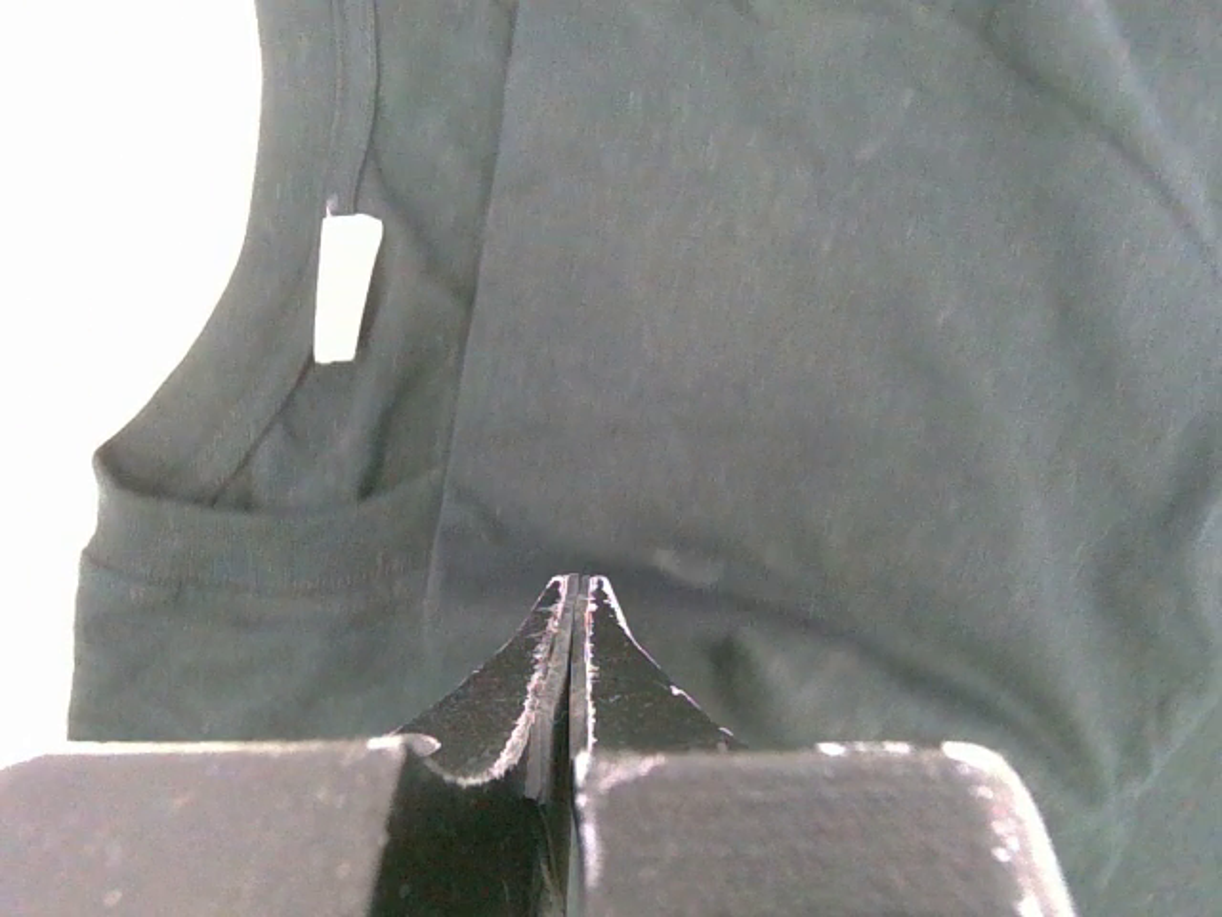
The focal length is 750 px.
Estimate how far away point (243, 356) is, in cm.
18.3
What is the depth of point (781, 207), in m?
0.175
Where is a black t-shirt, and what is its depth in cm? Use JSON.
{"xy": [799, 319], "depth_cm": 17.8}
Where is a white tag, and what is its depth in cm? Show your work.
Location: (350, 237)
Edges: (342, 360), (353, 215)
Size in pixels = √((353 − 342)² + (360 − 215)²) = 145 px
True size ≈ 3.5 cm
Depth = focal length × true size / size in pixels = 750 × 3.5 / 145 = 18.1 cm
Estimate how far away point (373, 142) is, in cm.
17.7
